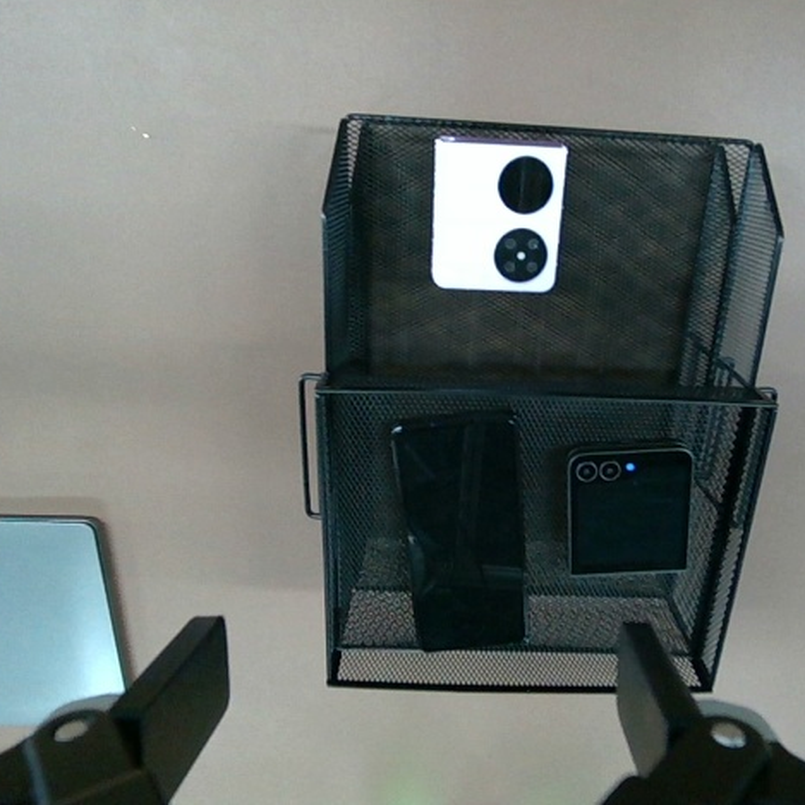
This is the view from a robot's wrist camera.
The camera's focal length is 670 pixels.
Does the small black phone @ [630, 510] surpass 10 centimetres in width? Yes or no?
no
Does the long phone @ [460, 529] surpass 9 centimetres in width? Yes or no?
no
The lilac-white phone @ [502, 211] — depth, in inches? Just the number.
15.0
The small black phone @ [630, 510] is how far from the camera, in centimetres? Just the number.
38.5
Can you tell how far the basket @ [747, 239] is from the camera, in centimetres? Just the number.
39.7
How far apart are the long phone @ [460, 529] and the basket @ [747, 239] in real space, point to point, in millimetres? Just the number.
243
